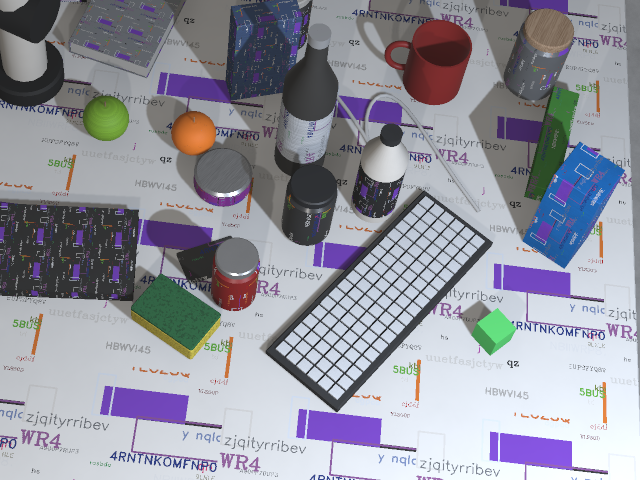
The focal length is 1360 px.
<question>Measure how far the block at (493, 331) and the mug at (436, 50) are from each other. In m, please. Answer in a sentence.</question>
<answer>I'd say 0.50 metres.</answer>
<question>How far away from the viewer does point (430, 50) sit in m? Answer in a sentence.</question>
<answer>It's about 2.14 metres away.</answer>
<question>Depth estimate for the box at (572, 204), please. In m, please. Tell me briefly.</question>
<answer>1.87 metres from the camera.</answer>
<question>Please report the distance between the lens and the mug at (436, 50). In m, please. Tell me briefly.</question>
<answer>Around 2.14 metres.</answer>
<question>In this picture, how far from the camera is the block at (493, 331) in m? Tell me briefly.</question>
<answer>Maybe 1.89 metres.</answer>
